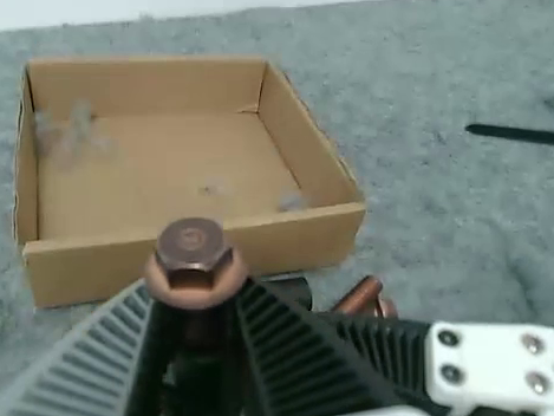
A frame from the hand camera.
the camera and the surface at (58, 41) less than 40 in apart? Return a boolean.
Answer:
true
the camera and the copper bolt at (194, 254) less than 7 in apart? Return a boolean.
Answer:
true
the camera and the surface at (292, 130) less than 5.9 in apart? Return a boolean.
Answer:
false
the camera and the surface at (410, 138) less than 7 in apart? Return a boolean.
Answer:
false
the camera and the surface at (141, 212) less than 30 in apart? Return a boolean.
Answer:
true
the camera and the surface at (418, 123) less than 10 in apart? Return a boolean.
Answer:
false
